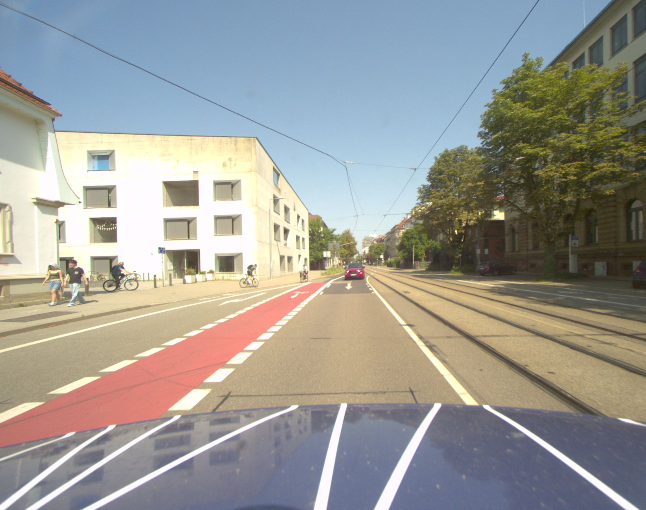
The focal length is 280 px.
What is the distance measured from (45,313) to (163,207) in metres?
19.2

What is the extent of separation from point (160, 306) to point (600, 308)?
16165 mm

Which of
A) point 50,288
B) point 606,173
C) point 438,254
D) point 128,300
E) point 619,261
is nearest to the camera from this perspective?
point 50,288

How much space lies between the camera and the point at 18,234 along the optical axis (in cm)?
1157

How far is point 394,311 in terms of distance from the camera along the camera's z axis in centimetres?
843

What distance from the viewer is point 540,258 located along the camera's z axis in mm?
26536

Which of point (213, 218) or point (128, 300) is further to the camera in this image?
point (213, 218)

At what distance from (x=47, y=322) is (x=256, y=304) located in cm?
640

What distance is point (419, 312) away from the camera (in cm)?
802

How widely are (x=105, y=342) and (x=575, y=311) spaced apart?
40.2ft

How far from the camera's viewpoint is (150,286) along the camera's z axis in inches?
842

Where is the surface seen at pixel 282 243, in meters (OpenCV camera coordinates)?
(-4.88, -1.40, 35.13)

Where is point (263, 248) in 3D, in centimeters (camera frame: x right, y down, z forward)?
(-572, -55, 2811)

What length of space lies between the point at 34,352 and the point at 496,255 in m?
46.3

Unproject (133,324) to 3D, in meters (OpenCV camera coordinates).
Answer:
(-5.72, 2.14, 8.89)

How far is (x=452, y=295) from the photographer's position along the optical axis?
11.6m

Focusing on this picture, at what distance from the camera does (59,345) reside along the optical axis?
682 cm

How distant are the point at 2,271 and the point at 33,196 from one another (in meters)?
3.13

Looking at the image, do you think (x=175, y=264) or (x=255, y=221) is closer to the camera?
(x=255, y=221)

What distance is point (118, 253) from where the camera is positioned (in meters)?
28.3

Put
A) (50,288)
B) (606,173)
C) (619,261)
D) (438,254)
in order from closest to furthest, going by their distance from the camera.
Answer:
(50,288), (606,173), (619,261), (438,254)

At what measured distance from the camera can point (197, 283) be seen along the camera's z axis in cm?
2315

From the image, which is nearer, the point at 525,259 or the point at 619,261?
the point at 619,261
